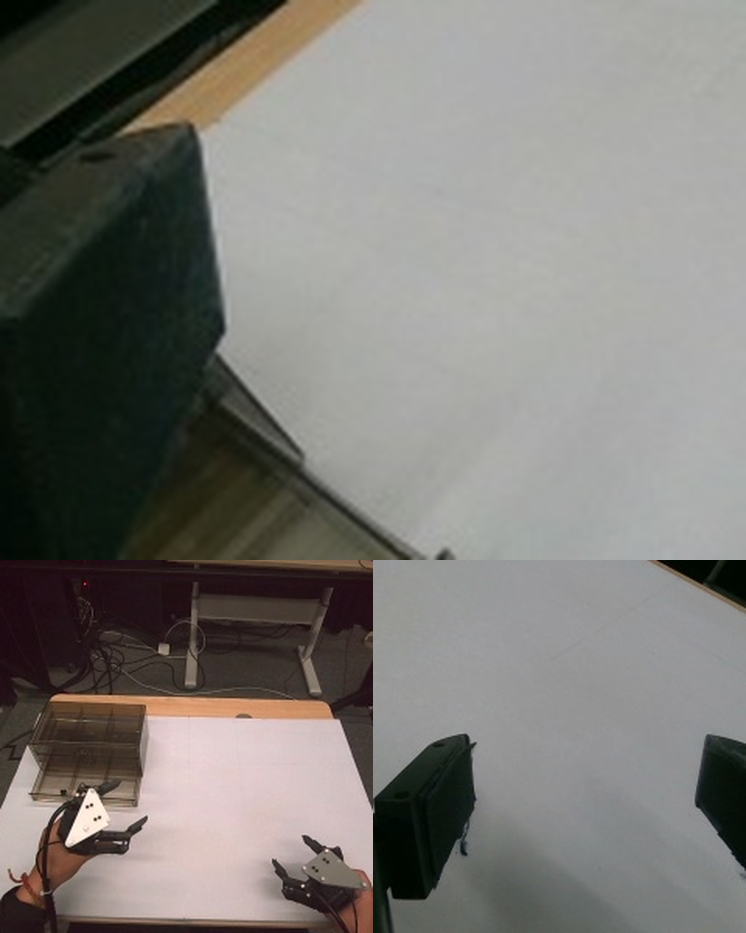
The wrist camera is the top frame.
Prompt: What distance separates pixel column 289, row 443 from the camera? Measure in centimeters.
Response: roughly 27.9 centimeters

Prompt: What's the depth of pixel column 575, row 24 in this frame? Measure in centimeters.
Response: roughly 38.2 centimeters

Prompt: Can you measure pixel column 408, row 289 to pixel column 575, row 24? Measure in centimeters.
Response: roughly 14.8 centimeters

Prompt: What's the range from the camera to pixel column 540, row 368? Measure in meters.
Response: roughly 0.262 meters

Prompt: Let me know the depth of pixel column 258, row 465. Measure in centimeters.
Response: roughly 28.0 centimeters

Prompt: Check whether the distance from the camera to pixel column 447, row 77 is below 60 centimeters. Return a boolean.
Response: true

